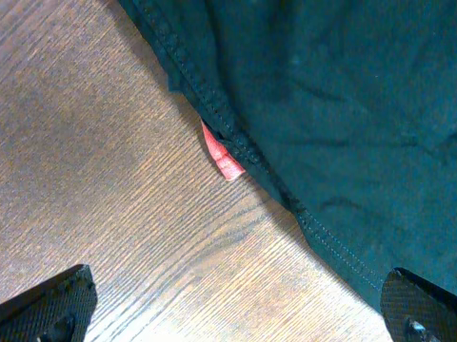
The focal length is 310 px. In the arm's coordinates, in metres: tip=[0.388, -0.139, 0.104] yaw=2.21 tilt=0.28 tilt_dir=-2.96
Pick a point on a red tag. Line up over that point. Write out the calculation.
Red tag: at (223, 157)
Going straight down, the gripper lands at: (218, 192)
Gap right in the image ~ 0.003 m
Gap up in the image ~ 0.025 m
Image right, in the arm's axes = (cos(yaw), sin(yaw)) = (cos(2.21), sin(2.21)) = (-0.597, 0.803)
Image up, in the arm's axes = (-sin(yaw), cos(yaw)) = (-0.803, -0.597)
Move = gap right * image right + gap up * image up = 0.003 * (-0.597, 0.803) + 0.025 * (-0.803, -0.597) = (-0.022, -0.013) m
Goal = tip + move = (0.388, -0.139) + (-0.022, -0.013) = (0.366, -0.152) m
Distance to move = sqrt((-0.022)**2 + (-0.013)**2) = 0.026 m
Lined up before the move (within 0.02 m)? 0.026 >= 0.02, so no
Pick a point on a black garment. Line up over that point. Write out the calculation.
Black garment: at (393, 114)
Going straight down, the gripper lands at: (218, 192)
Gap right in the image ~ 0.118 m
Gap up in the image ~ 0.052 m
Image right, in the arm's axes = (cos(yaw), sin(yaw)) = (cos(2.21), sin(2.21)) = (-0.597, 0.803)
Image up, in the arm's axes = (-sin(yaw), cos(yaw)) = (-0.803, -0.597)
Move = gap right * image right + gap up * image up = 0.118 * (-0.597, 0.803) + 0.052 * (-0.803, -0.597) = (-0.112, 0.064) m
Goal = tip + move = (0.388, -0.139) + (-0.112, 0.064) = (0.276, -0.075) m
Distance to move = sqrt((-0.112)**2 + 0.064**2) = 0.129 m
Lined up before the move (within 0.02 m)? 0.129 >= 0.02, so no
